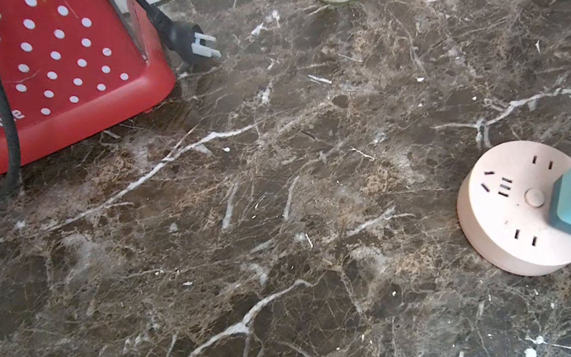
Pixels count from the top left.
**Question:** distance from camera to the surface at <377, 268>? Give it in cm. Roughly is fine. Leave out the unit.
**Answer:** 26

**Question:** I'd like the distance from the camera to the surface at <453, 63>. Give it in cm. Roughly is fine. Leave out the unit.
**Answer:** 34

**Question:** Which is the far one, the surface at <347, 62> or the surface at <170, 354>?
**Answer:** surface at <347, 62>

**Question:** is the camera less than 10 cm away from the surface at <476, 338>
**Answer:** No

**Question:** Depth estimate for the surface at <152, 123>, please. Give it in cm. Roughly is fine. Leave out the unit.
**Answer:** 36

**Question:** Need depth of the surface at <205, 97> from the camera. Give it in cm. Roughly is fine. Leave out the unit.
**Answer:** 37

